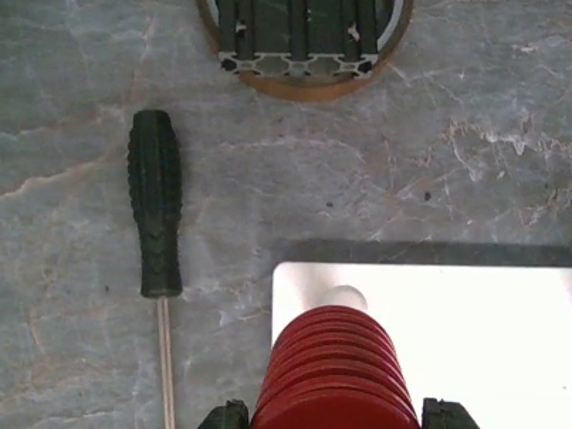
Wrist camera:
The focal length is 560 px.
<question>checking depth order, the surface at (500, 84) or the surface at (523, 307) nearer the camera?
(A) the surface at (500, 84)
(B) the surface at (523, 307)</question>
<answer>B</answer>
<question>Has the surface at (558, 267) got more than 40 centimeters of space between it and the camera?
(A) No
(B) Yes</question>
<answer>A</answer>
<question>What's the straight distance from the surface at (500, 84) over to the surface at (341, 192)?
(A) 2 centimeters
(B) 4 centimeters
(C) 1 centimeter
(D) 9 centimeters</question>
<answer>D</answer>
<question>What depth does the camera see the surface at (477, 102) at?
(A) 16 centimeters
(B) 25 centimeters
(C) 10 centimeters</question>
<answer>B</answer>
